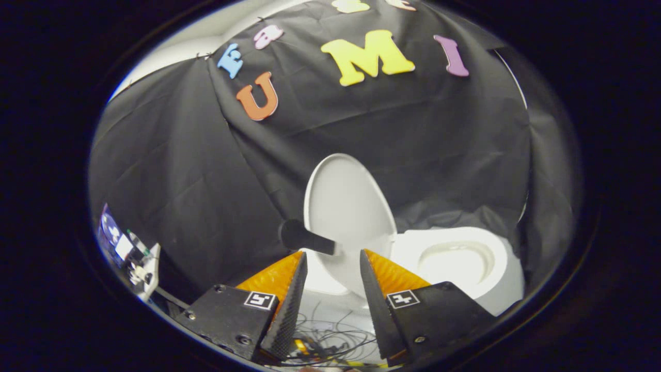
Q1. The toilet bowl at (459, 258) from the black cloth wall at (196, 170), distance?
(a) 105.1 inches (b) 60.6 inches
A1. b

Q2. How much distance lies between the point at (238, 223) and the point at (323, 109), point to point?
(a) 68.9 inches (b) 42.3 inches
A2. b

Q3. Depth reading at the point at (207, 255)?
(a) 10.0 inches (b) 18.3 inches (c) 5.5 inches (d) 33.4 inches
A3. d

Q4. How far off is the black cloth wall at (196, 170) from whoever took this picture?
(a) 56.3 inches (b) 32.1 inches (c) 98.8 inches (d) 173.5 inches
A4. b

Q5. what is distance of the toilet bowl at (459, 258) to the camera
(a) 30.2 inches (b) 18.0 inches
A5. b

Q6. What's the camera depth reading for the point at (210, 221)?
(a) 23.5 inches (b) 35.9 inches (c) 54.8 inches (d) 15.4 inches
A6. b

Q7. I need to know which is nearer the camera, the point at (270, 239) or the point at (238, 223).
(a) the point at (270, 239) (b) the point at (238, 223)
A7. b

